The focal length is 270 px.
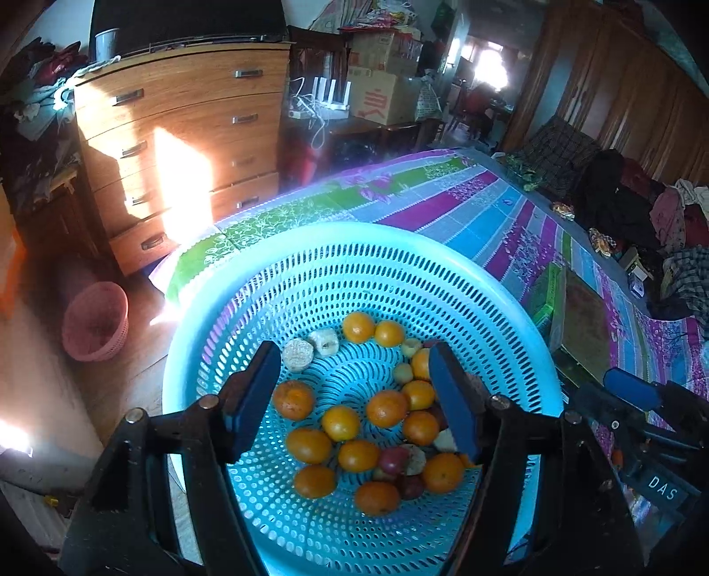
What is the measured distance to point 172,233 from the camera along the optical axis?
2.522 ft

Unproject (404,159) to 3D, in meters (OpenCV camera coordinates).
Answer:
(0.144, -0.330, 0.645)

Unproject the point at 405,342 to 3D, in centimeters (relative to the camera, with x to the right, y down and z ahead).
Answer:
(5.8, 5.8, 27.2)

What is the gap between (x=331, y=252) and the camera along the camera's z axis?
9.51 inches

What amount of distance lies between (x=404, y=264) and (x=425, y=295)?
4.2 centimetres

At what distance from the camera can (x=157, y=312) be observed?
27.04 inches

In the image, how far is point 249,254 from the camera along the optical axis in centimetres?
19.5

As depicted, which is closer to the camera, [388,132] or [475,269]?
[475,269]

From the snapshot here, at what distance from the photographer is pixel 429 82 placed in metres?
1.226

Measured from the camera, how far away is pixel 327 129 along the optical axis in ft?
3.085

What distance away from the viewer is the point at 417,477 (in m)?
0.178

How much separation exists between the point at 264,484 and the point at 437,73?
1966 millimetres

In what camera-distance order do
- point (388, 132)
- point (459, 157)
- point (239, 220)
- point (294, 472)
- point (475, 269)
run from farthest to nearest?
point (388, 132)
point (459, 157)
point (239, 220)
point (475, 269)
point (294, 472)

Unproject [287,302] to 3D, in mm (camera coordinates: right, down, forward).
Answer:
(-56, 15, 244)

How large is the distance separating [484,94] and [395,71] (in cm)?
215.6

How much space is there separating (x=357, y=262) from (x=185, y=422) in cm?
21.1

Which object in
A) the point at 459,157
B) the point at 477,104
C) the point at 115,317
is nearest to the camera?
the point at 115,317

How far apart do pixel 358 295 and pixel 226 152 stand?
748 millimetres

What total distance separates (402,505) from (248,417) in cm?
18.4

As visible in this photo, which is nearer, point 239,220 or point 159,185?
point 239,220

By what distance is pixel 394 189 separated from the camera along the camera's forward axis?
1.689ft

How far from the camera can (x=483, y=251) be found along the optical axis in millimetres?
458

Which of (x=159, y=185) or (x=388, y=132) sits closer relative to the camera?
(x=159, y=185)
